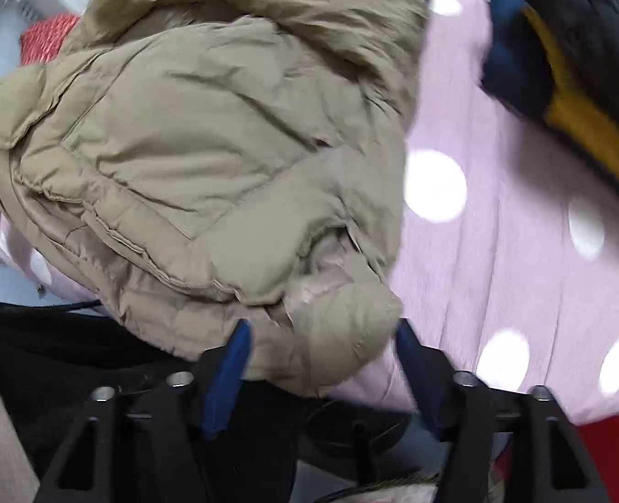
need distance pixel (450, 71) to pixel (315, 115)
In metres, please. 0.185 m.
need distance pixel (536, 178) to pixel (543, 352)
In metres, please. 0.183 m.
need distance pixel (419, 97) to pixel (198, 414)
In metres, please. 0.308 m.
